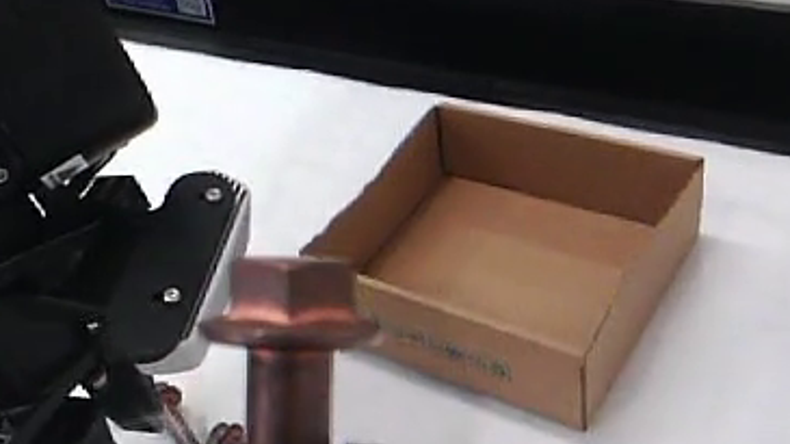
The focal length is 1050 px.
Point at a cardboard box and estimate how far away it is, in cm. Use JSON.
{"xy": [518, 247], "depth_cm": 57.5}
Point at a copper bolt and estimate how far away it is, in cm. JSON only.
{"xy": [293, 317], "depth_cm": 10.3}
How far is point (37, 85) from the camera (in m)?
0.310
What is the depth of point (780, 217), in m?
0.560
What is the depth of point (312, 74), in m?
0.753
